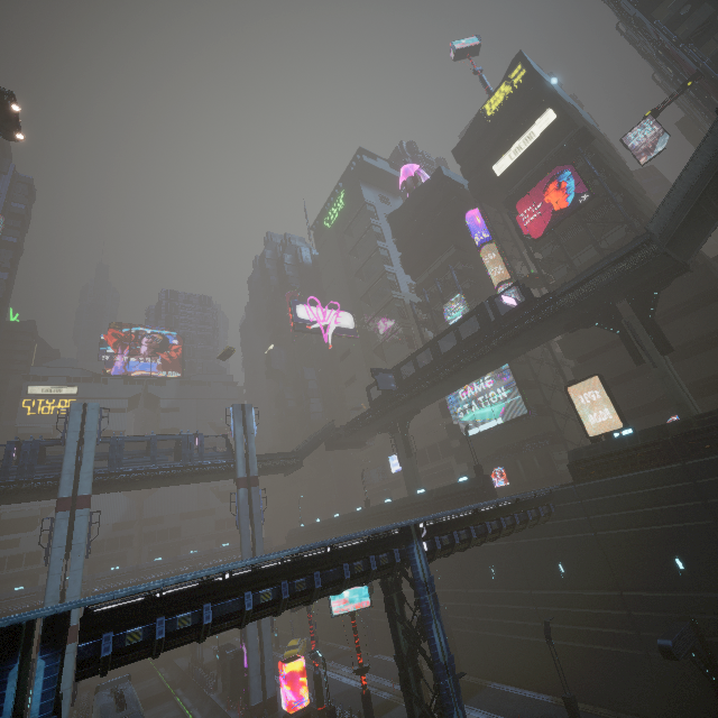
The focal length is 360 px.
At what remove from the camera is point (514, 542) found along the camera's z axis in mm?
26266

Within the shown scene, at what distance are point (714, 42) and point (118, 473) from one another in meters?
59.0

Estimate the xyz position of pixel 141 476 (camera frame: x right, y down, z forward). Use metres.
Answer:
(-20.14, 10.88, 33.31)

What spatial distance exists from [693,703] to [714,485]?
11.1 metres

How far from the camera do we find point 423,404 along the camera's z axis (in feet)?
134

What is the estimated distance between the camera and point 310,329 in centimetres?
6694

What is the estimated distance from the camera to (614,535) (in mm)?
21188

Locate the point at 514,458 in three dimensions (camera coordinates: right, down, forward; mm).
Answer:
(16515, 10553, 38156)

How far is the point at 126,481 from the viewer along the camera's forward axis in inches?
1287

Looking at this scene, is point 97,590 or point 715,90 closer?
point 715,90

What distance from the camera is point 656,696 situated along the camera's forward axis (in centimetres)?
1927

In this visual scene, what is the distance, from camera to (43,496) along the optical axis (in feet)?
102

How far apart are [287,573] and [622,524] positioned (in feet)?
64.1

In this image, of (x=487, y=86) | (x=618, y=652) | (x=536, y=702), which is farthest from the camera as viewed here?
(x=487, y=86)

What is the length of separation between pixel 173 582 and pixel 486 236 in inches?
2126

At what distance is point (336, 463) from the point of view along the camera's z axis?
76.2 metres

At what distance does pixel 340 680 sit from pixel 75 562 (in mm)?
25202

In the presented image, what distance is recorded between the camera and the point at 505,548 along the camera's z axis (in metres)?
26.8

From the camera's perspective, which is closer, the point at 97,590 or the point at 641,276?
the point at 641,276

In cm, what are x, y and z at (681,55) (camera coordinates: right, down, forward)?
(2614, -2459, 2909)

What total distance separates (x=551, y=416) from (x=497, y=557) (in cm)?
1516

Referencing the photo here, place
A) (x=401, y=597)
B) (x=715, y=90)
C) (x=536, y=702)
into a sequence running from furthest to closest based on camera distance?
(x=715, y=90) → (x=536, y=702) → (x=401, y=597)

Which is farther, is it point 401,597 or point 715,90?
point 715,90
